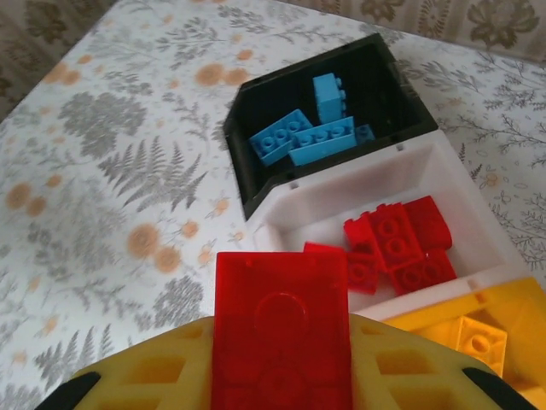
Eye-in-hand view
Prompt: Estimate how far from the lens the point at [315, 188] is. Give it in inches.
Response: around 10.6 inches

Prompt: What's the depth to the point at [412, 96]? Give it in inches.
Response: around 10.9 inches

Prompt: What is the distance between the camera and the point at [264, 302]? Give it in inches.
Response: around 3.2 inches

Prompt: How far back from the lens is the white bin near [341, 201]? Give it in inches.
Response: around 12.0 inches

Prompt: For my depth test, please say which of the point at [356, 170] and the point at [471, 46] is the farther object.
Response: the point at [471, 46]

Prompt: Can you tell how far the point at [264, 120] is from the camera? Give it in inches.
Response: around 14.3 inches

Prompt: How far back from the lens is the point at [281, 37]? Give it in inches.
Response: around 17.8 inches

